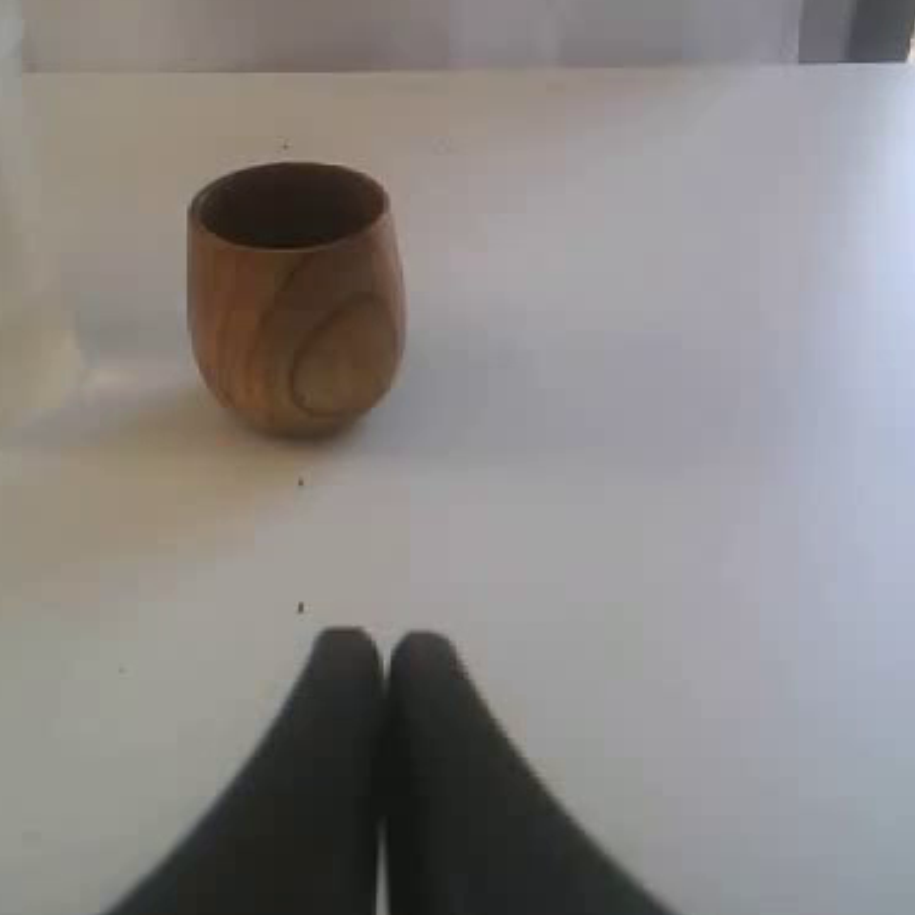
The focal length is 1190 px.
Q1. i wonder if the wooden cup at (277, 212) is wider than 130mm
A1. no

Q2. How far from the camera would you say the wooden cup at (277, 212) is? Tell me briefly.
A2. The camera depth at the wooden cup at (277, 212) is 456mm.

